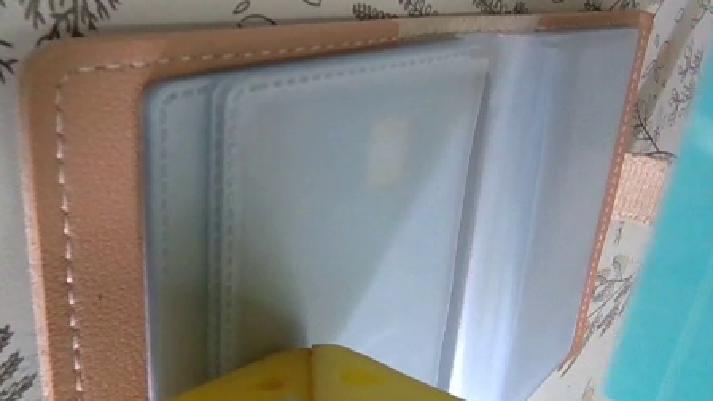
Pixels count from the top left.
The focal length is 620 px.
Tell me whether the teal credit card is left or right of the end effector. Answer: right
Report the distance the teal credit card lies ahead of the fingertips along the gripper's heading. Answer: 0.023 m
